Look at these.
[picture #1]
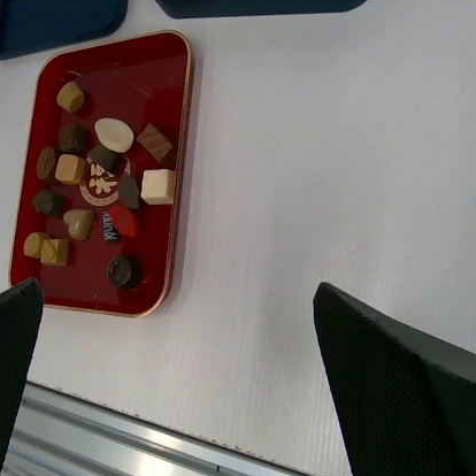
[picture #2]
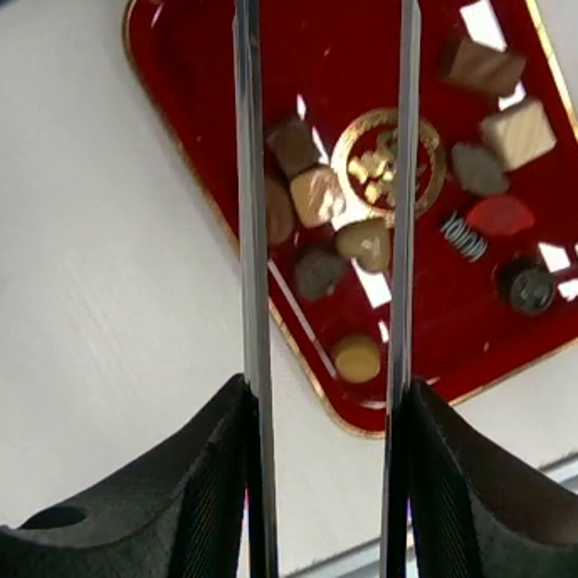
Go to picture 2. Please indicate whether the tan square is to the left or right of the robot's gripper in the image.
Right.
